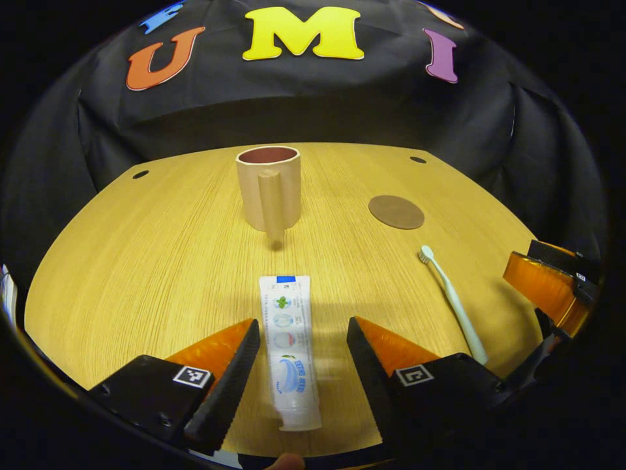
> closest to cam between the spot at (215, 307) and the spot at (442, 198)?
the spot at (215, 307)
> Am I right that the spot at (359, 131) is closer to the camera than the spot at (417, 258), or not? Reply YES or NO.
NO
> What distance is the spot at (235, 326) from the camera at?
about 123 mm
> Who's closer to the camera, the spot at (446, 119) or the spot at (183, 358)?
the spot at (183, 358)
